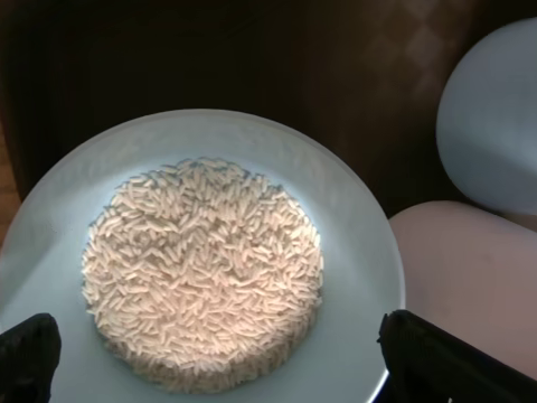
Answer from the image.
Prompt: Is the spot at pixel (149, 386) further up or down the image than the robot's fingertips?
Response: The spot at pixel (149, 386) is further down in the image.

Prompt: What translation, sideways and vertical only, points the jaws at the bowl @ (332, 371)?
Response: That's 4 centimeters right and 4 centimeters down.

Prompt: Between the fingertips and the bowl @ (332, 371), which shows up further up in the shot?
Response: The fingertips are further up in the shot.

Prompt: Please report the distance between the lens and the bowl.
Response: Approximately 13 centimeters.

